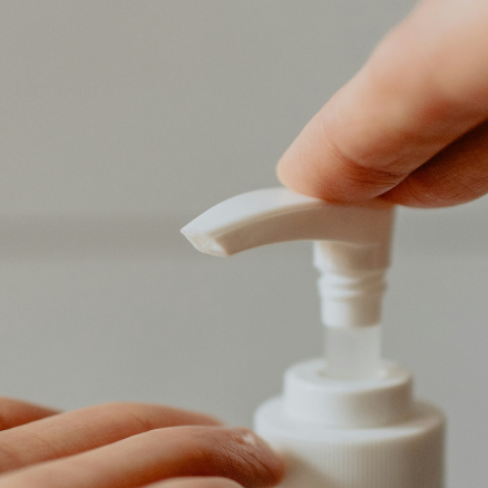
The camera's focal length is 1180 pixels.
1. What distance separates the pump nozzle spout located at (333, 260) from the camera (cm)?
20.4 cm
